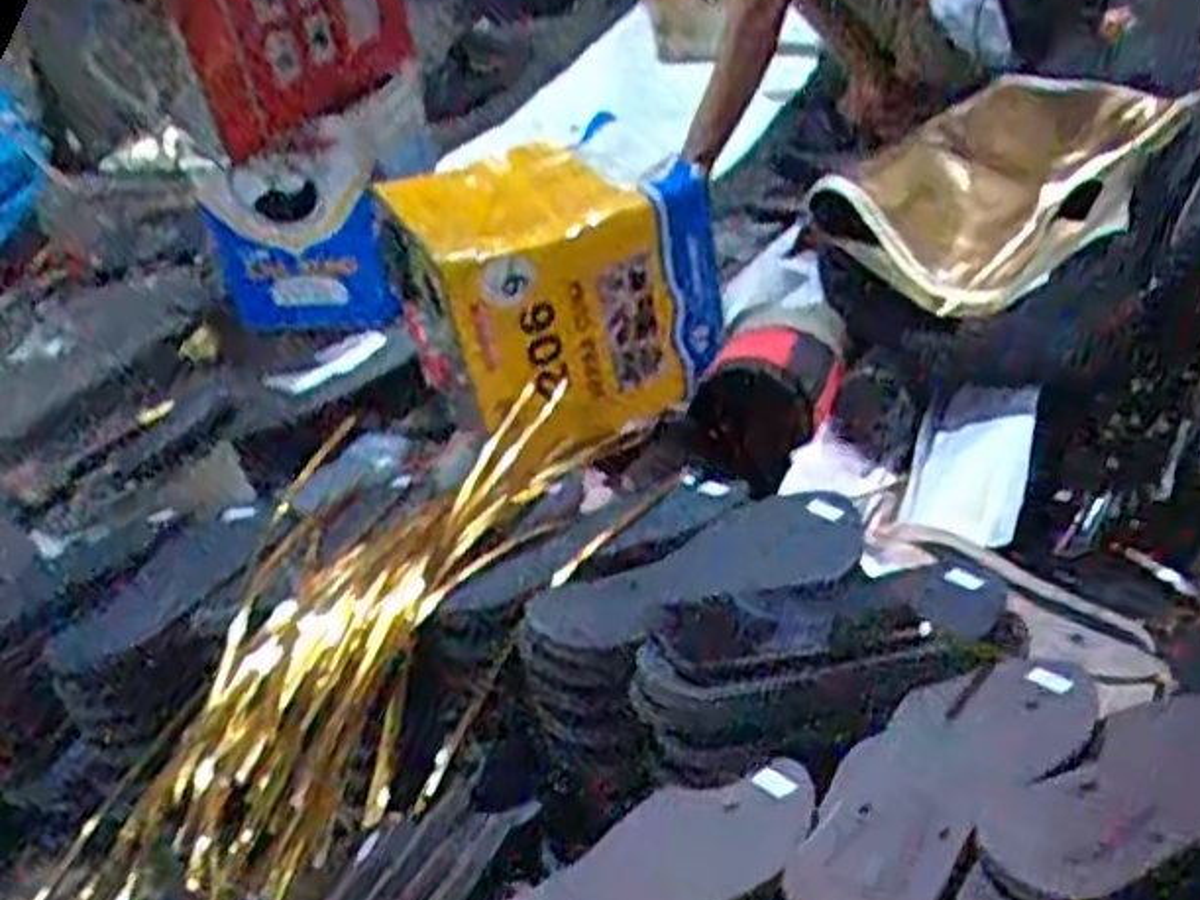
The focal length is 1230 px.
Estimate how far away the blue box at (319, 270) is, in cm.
156.2
